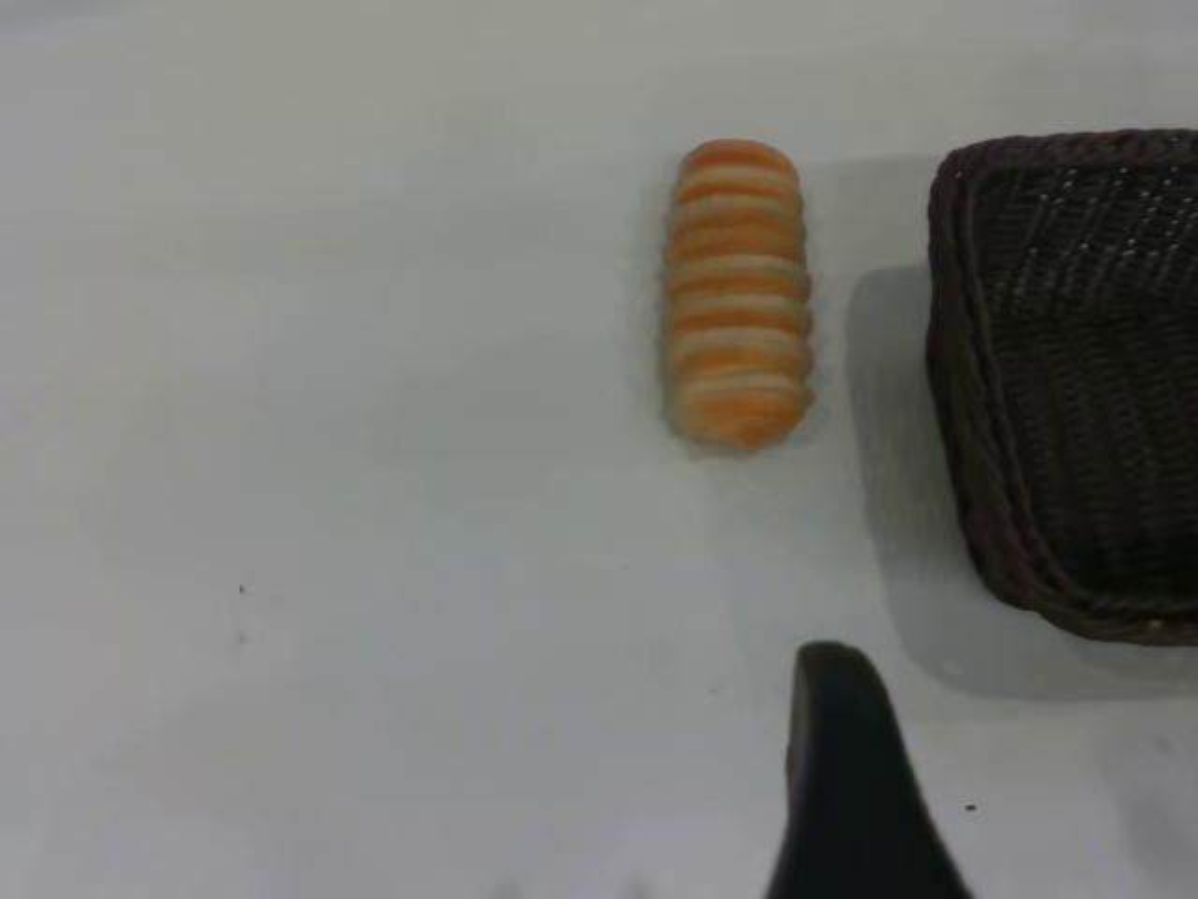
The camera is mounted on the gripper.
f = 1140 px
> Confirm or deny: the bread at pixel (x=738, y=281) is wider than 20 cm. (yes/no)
No
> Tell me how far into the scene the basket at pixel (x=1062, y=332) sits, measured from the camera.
52.5 cm
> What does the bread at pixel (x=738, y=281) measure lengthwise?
14.1 cm
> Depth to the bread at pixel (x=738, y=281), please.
49.4 cm
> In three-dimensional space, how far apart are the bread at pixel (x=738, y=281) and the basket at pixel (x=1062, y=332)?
15.5 cm
